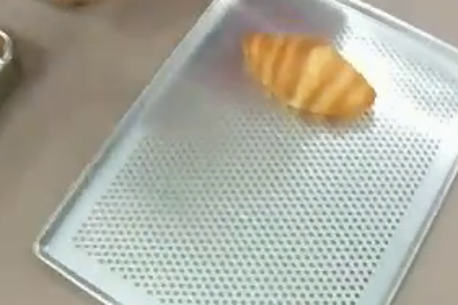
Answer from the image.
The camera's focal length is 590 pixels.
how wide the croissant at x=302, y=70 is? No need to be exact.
0.07 m
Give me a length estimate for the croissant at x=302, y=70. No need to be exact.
0.11 m
